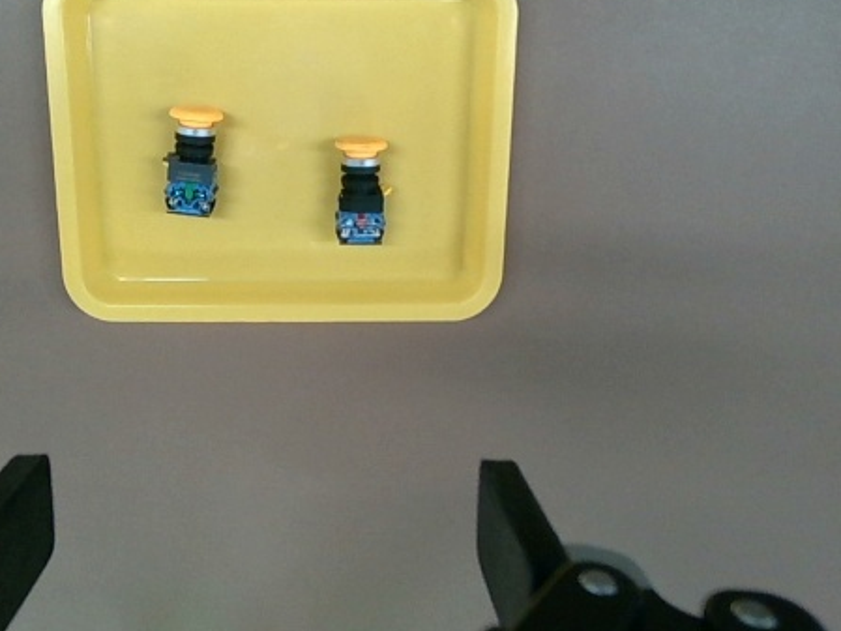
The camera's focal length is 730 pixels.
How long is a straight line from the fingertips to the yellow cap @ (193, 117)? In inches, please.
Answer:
15.2 in
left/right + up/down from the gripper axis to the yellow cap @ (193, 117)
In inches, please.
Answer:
left 3.0 in, up 3.4 in
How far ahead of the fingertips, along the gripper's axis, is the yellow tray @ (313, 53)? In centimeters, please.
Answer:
39.4 cm
